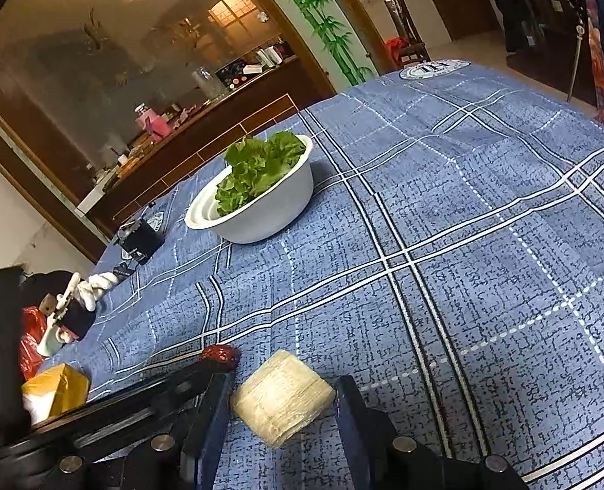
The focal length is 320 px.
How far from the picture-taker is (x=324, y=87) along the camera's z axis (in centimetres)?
102.8

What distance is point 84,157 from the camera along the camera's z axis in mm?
1320

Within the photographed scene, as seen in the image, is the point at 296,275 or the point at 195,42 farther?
the point at 195,42

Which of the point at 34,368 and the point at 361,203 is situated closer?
the point at 361,203

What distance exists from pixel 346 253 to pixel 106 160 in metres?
1.545

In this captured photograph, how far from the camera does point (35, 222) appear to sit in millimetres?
1405

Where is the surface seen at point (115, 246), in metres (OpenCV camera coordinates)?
(-0.426, -0.013, 0.637)

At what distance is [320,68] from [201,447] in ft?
3.775

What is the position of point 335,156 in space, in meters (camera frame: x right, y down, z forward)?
(0.041, -0.106, 0.363)

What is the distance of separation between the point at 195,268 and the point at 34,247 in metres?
1.741

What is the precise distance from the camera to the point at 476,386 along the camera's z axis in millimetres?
118

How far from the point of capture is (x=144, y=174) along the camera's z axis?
1172mm

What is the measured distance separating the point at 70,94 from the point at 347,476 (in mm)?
1712

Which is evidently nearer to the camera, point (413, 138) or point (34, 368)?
point (413, 138)

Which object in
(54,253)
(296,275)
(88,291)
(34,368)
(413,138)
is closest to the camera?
(296,275)

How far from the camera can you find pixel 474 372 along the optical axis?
0.124 meters

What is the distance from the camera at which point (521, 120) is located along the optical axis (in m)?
0.230

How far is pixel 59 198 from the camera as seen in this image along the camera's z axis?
1.380 meters

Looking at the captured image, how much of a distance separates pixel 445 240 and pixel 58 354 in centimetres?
58.7

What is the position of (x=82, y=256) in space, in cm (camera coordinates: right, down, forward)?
(-134.7, 1.7, 161.2)

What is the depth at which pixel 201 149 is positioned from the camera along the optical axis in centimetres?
113.3

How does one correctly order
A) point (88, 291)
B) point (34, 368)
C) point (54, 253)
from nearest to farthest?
point (88, 291) < point (34, 368) < point (54, 253)

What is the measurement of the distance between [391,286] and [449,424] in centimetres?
9.3
